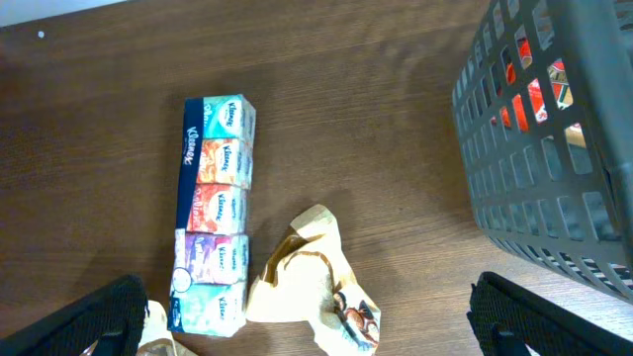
[request] Which side edge of the image does the multicolour tissue pack fail to be nearer to than the beige snack wrapper, left or right?
[reply] right
[request] If the robot grabbed the beige snack wrapper when it meant to grab the multicolour tissue pack, did it err to the right or left?
[reply] right
